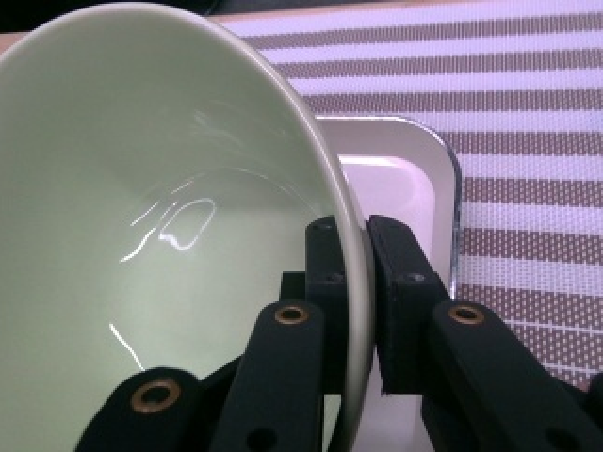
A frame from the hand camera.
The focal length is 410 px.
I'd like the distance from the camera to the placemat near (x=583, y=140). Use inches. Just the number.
6.3
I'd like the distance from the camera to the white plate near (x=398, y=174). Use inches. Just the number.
6.8
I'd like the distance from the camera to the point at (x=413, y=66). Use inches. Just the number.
7.8
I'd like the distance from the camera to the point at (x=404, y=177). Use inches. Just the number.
6.7
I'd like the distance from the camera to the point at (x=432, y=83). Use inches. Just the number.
7.5
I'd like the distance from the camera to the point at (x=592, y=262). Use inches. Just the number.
5.5
